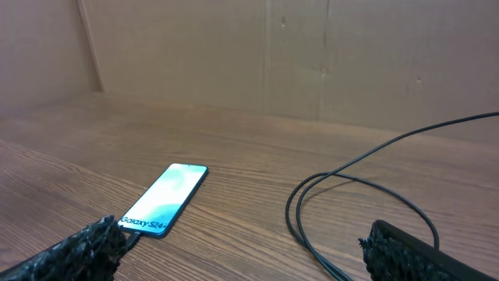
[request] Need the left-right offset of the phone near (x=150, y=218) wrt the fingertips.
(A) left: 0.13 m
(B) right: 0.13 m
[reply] A
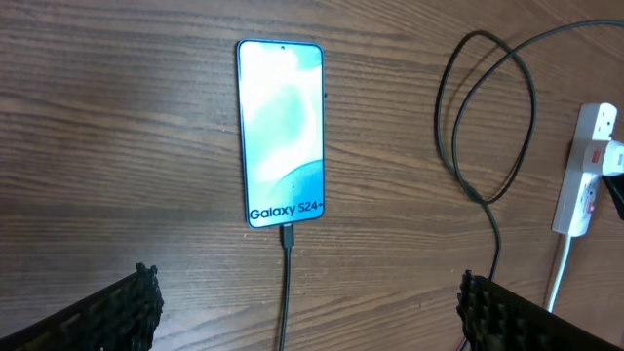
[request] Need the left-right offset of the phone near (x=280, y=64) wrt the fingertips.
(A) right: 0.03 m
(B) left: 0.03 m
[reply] B
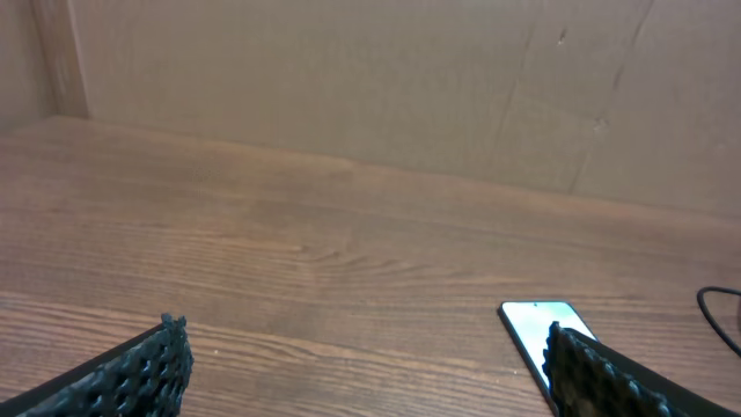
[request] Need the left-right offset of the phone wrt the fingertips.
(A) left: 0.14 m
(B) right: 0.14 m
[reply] B
